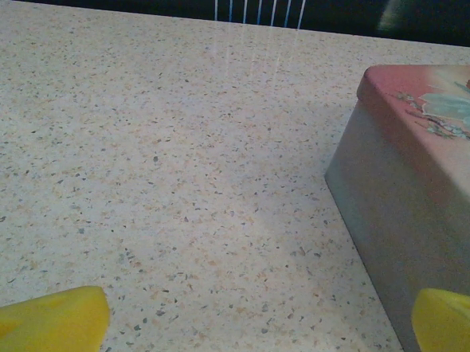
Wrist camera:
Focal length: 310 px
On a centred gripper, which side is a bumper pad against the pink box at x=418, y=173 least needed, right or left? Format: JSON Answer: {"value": "left"}
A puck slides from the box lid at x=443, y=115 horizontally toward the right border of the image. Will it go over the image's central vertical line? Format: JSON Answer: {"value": "no"}
